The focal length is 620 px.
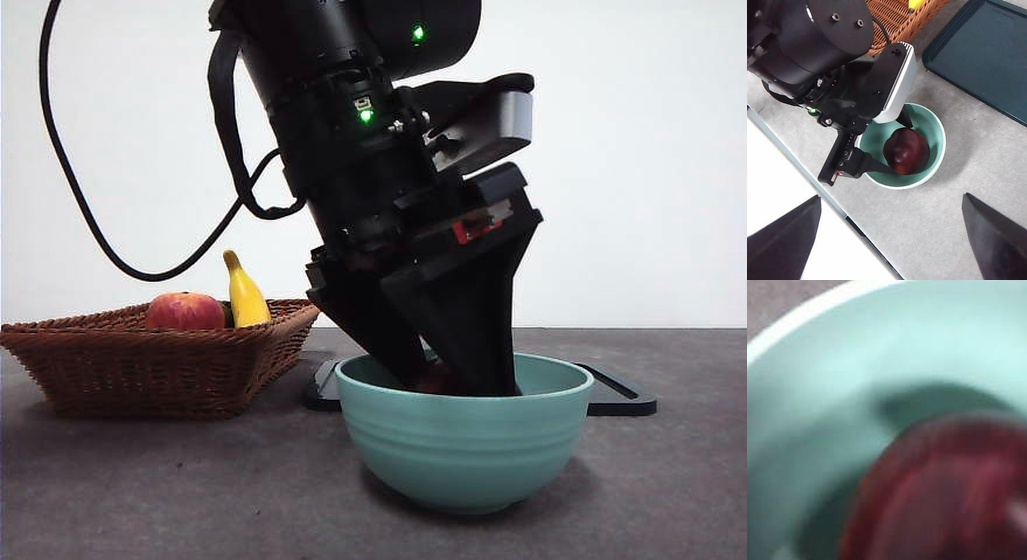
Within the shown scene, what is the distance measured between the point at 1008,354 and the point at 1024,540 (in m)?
0.05

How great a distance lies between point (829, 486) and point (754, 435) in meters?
0.03

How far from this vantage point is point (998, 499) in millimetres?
107

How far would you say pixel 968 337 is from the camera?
13.8 cm

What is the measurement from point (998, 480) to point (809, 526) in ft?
0.21

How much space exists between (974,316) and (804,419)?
0.04 m

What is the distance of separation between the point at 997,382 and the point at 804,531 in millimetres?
59

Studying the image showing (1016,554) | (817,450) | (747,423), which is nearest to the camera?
(1016,554)

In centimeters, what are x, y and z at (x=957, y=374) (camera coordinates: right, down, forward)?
(1.7, -1.1, 15.1)

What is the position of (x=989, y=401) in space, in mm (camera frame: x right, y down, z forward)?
(26, -5, 158)

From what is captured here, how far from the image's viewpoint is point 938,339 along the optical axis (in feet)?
0.46

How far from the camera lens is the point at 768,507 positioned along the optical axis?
143 millimetres

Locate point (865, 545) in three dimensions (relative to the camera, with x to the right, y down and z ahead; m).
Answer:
(-0.004, 0.023, 0.114)

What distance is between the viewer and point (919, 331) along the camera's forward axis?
0.441 ft

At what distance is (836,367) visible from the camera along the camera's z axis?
135mm

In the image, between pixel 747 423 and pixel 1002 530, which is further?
pixel 747 423

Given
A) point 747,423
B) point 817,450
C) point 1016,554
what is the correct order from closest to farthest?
1. point 1016,554
2. point 747,423
3. point 817,450

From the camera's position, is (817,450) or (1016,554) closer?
(1016,554)

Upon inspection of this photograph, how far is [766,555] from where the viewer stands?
0.482ft

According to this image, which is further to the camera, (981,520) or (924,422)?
(924,422)

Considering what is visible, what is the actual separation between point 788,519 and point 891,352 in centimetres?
4.6

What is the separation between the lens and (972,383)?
15.4 cm

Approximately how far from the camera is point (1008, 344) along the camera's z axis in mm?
140
